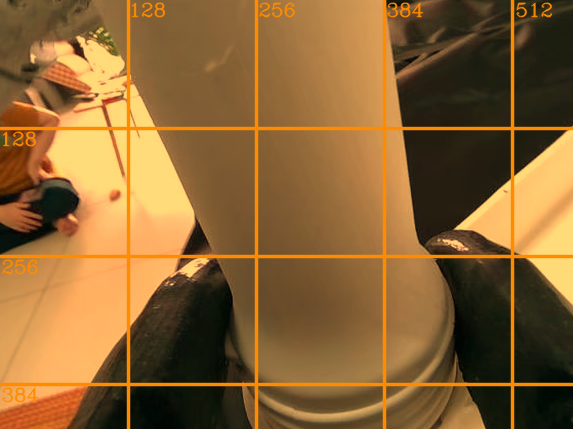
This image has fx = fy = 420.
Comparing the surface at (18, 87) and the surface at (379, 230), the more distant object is the surface at (18, 87).
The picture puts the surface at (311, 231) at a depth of 2.4 inches.
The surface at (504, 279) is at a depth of 2.6 inches.
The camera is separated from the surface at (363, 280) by 2.6 inches.
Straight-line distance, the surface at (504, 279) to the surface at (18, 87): 10.7 inches.
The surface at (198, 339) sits 2.6 inches from the camera.
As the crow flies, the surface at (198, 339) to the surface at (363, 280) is 1.1 inches.
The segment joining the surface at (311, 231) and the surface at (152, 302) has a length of 1.3 inches.
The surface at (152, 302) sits 2.9 inches from the camera.
